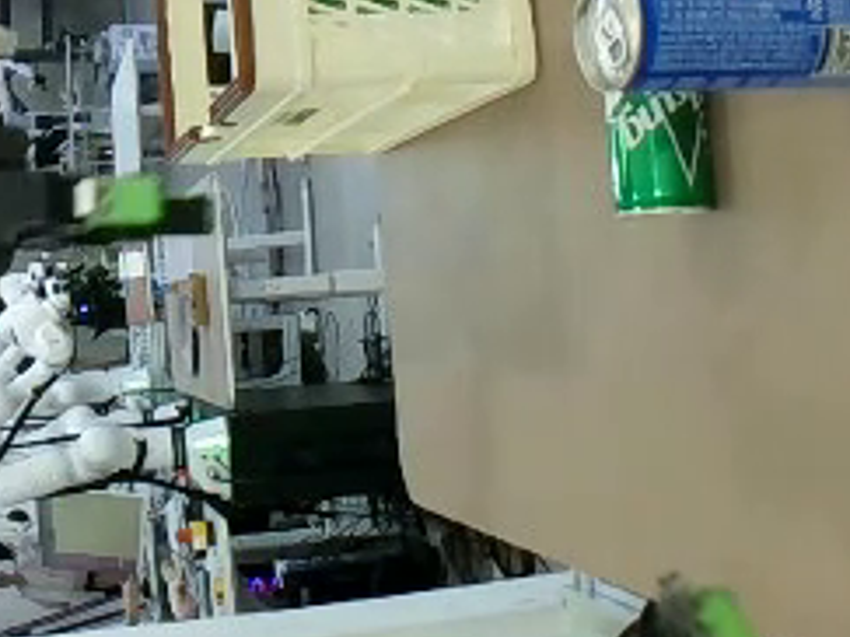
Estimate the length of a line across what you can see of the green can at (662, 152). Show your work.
Real span ≈ 5.1 cm
Endpoints: (609, 157), (707, 148)
Span in the image = √((707 − 609)² + (157 − 148)²) = 98 px
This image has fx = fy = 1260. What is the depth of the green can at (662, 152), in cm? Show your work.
Depth = focal length × real span ÷ span in the image = 1260 × 5.1 ÷ 98 = 65.6 cm
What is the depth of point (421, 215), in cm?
109.1
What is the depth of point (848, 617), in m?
0.545
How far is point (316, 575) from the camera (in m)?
3.552
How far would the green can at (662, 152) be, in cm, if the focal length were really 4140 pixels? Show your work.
Depth = focal length × real span ÷ span in the image = 4140 × 5.1 ÷ 98 = 215.4 cm
